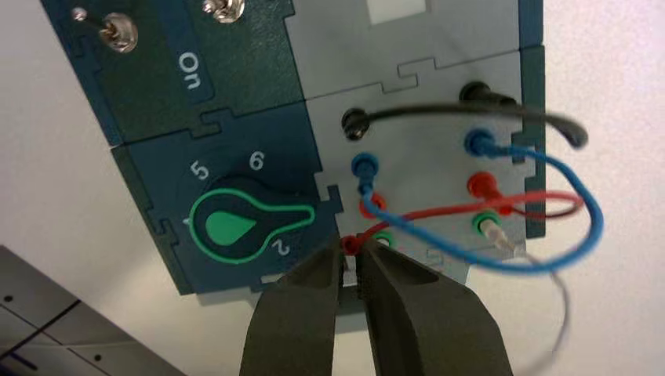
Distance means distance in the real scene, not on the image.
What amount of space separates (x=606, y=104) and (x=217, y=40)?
0.26 m

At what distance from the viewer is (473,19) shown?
14.4cm

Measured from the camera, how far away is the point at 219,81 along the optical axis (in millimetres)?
160

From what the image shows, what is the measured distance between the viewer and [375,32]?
0.487 feet

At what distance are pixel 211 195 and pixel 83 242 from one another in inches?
9.01

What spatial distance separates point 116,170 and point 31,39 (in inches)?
4.23

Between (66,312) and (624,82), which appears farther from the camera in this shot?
(66,312)

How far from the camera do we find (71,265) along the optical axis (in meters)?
0.32

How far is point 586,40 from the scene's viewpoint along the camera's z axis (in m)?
0.22

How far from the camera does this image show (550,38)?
0.718ft

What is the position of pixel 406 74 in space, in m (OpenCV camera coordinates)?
(0.037, -0.053, 0.154)

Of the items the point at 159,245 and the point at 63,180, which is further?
the point at 63,180

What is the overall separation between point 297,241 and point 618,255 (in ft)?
0.90

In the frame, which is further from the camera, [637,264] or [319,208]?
[637,264]

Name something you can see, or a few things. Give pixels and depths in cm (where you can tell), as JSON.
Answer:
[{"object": "blue wire", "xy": [470, 255]}, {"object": "red socket", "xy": [372, 205], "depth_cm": 16.9}, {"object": "pale wire", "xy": [565, 298]}, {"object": "black wire", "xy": [439, 109]}, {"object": "red wire", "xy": [439, 211]}]

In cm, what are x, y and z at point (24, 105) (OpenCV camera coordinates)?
(-23.9, -6.7, 26.1)

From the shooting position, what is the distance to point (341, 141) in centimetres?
16.7

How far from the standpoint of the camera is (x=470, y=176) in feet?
0.56
